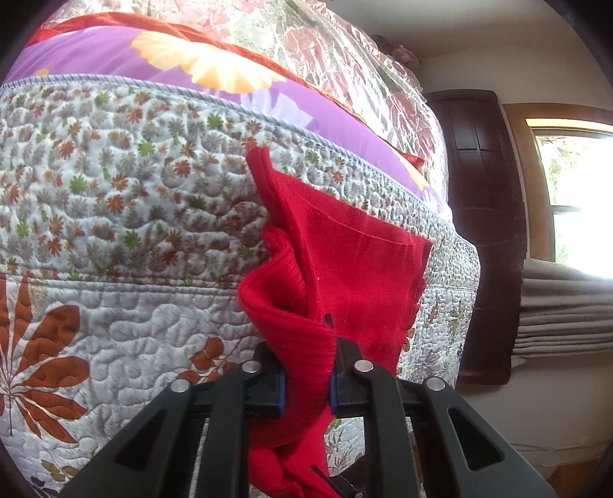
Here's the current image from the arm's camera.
- For pixel (271, 123) and pixel (223, 400), whose distance to the camera is larger? Tell me briefly.
- Pixel (271, 123) is further away.
- What is the true 3D distance from pixel (223, 400) to pixel (441, 327)? Roughly is fine. Tell me briefly.
- That's roughly 72 cm.
- Could you estimate how much farther pixel (441, 327) is from the camera than pixel (132, 401)? Roughly is fine. Tell me briefly.
- Roughly 48 cm farther from the camera.
- Given pixel (136, 106) and pixel (422, 71), return the one farther from the camera. Tell me briefly.
- Pixel (422, 71) sits farther back.
